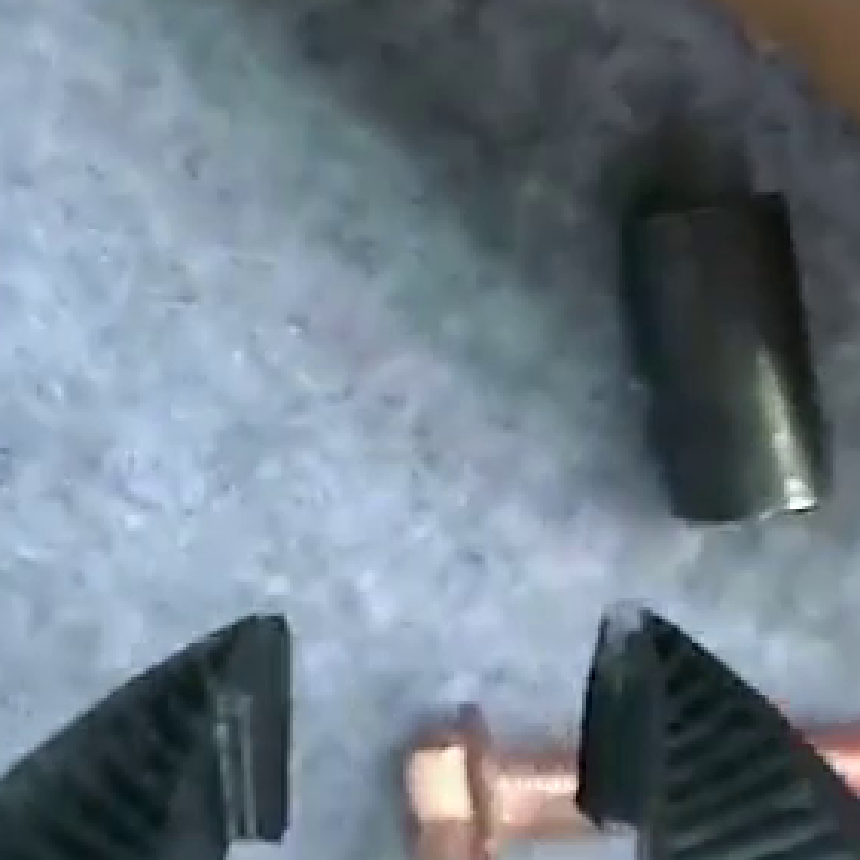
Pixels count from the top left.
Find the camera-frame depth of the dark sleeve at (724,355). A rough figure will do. 15 cm
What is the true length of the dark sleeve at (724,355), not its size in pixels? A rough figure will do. 4 cm
